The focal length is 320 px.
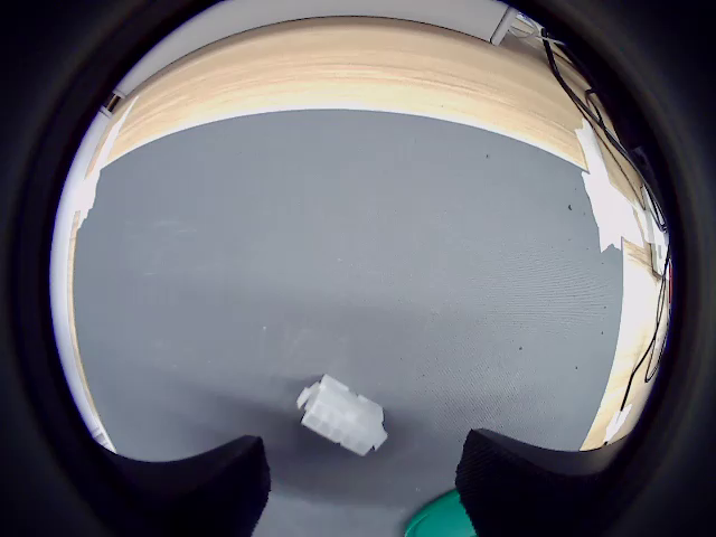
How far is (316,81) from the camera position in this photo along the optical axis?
4.45 inches

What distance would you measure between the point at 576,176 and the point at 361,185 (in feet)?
0.368

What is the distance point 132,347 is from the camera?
0.355ft

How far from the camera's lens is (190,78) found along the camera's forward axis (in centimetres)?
11.5

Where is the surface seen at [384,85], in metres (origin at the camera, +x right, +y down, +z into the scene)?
(0.010, -0.085, 0.113)

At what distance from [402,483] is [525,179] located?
0.141 metres

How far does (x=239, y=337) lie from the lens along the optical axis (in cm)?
10.8

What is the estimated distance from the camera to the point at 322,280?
108mm

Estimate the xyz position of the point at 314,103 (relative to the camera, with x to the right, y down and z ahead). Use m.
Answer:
(-0.020, -0.074, 0.112)

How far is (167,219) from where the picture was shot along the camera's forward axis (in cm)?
11.0

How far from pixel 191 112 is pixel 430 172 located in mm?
125

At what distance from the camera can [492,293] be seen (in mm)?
107

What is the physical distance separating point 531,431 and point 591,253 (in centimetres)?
9.0

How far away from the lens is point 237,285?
109 millimetres

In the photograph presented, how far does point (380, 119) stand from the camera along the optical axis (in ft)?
0.366

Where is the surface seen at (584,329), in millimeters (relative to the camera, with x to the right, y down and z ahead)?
(106, 25, 106)

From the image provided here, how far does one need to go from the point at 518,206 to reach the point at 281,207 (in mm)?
92

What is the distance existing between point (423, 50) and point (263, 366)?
0.167m
